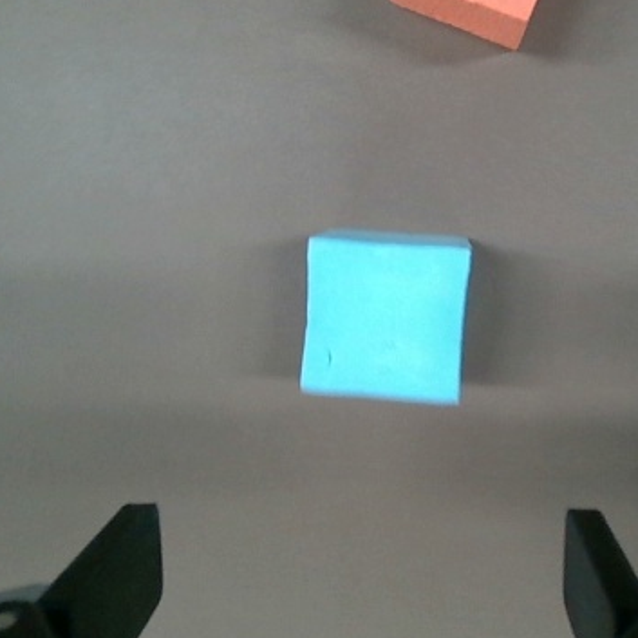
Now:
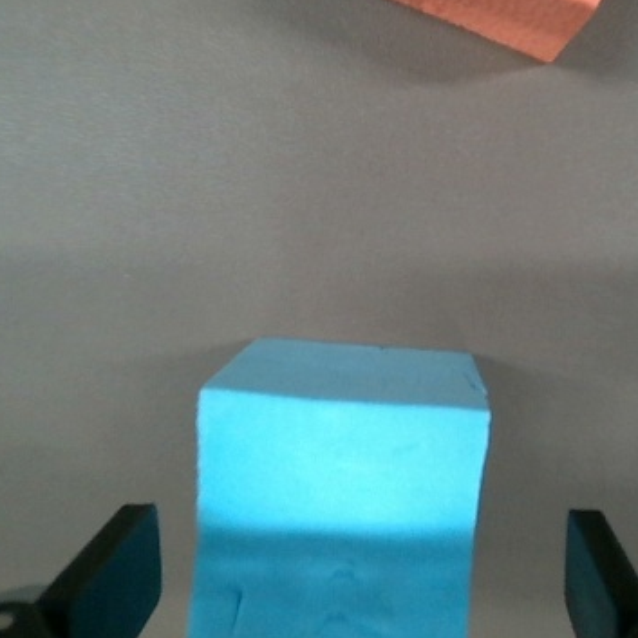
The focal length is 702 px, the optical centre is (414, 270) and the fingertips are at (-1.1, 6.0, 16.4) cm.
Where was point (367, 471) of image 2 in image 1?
[402, 285]
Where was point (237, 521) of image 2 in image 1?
[330, 315]
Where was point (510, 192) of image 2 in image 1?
[491, 134]
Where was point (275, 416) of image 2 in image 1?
[351, 253]
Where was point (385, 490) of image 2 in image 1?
[412, 297]
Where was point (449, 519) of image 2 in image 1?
[447, 314]
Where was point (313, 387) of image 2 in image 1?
[371, 239]
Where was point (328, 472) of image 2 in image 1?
[380, 286]
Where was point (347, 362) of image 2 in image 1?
[389, 237]
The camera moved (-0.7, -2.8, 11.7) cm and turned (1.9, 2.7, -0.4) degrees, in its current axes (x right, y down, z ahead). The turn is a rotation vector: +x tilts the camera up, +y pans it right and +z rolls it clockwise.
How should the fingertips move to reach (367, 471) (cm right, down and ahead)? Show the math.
Same point in image 1: (402, 285)
Lens distortion: small
Without the rotation = (402, 285) rotated by (-1.9, -2.7, 0.4) degrees = (369, 308)
Disparity in y = 308 - 471 = -163 px
Pixels from centre = 308 - 270 = 38 px
Depth = (focal length * move down - pixels from centre * move ahead) / disparity = (702 * (-2.8) - 38 * 11.7) / (-163) = (-1965.6 - 444.6) / (-163) = -2410.2 / (-163) = 14.8 cm
Right of the camera = (x - centre x) * depth / focal length = (367 - 414) * 14.8 / 702 = -1.0 cm
Down from the camera = (y - centre y) * depth / focal length = (471 - 270) * 14.8 / 702 = 4.2 cm
Offset = (right, down, depth) - fingertips = (-1.0, 4.2, 14.8) - (-1.1, 6.0, 16.4) = (0.1, -1.8, -1.6) cm
Between the fingers? no
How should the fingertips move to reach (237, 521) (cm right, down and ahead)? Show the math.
Same point in image 1: (330, 315)
Lens distortion: small
Without the rotation = (330, 315) rotated by (-1.9, -2.7, 0.4) degrees = (296, 338)
Disparity in y = 338 - 521 = -183 px
Pixels from centre = 338 - 270 = 68 px
Depth = (focal length * move down - pixels from centre * move ahead) / disparity = (702 * (-2.8) - 68 * 11.7) / (-183) = (-1965.6 - 795.6) / (-183) = -2761.2 / (-183) = 15.1 cm
Right of the camera = (x - centre x) * depth / focal length = (237 - 414) * 15.1 / 702 = -3.8 cm
Down from the camera = (y - centre y) * depth / focal length = (521 - 270) * 15.1 / 702 = 5.4 cm
Offset = (right, down, depth) - fingertips = (-3.8, 5.4, 15.1) - (-1.1, 6.0, 16.4) = (-2.7, -0.6, -1.3) cm
Between the fingers? maybe
